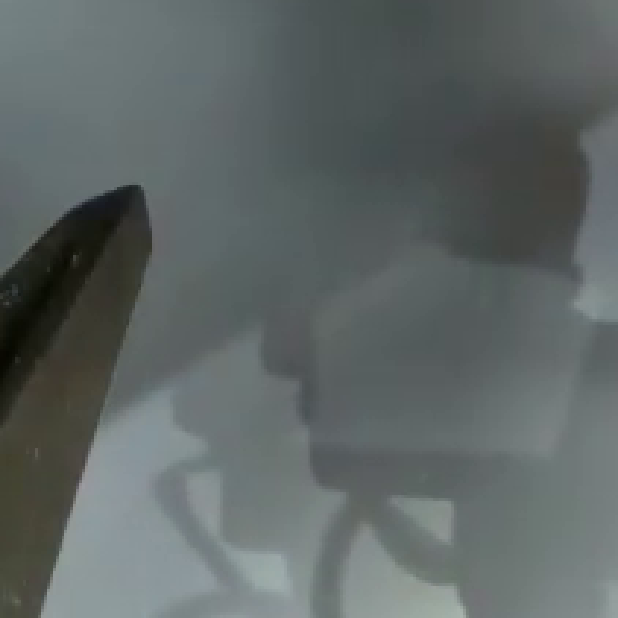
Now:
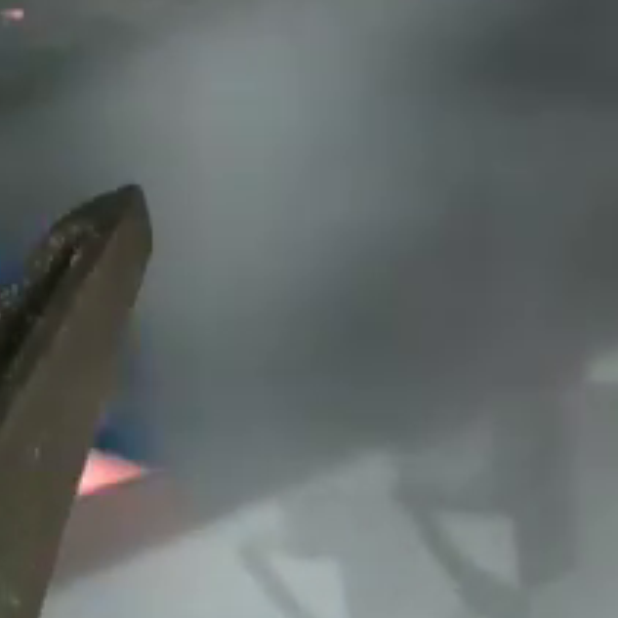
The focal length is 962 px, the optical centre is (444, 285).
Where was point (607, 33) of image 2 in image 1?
out of view
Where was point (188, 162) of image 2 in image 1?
out of view
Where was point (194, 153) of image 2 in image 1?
out of view
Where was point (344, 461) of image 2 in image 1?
hidden
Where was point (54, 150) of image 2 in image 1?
out of view
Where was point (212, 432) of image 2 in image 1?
out of view
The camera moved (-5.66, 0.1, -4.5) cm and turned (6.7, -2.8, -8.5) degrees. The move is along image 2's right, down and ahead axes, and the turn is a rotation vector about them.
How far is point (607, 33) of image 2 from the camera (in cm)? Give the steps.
Match in image 1: out of view, so can't triangulate
Estimated depth ≈ 28.5 cm
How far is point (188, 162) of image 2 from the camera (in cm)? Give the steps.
Match in image 1: out of view, so can't triangulate
Estimated depth ≈ 28.9 cm
